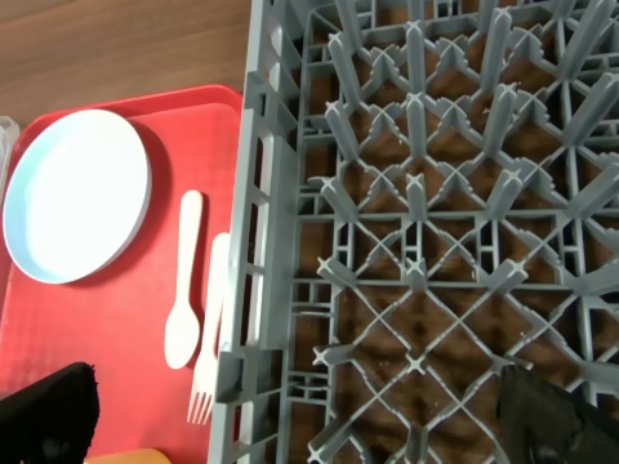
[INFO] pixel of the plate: (76, 193)
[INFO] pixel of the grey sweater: no grey sweater visible
